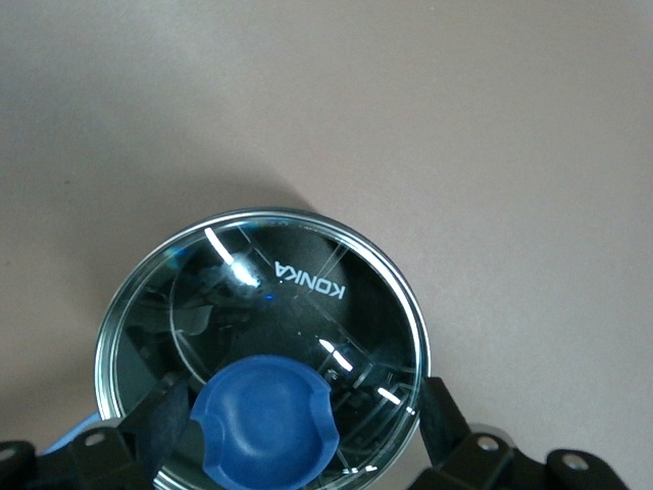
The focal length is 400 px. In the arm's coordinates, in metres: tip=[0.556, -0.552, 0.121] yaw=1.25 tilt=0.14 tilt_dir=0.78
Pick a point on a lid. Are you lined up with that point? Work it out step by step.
Lid: at (287, 283)
Spot straight below the gripper: (304, 394)
Offset right in the image ≈ -0.005 m
Offset up in the image ≈ 0.031 m
Image right, in the arm's axes = (cos(yaw), sin(yaw)) = (cos(1.25), sin(1.25)) = (0.315, 0.949)
Image up, in the arm's axes = (-sin(yaw), cos(yaw)) = (-0.949, 0.315)
Move = offset right × image right + offset up × image up = -0.005 × (0.315, 0.949) + 0.031 × (-0.949, 0.315) = (-0.031, 0.005) m
Goal = tip + move = (0.556, -0.552) + (-0.031, 0.005) = (0.525, -0.547) m
Distance to move = √((-0.031)² + 0.005²) = 0.031 m
Lined up (within 0.02 m)? 0.031 ≥ 0.02, so no
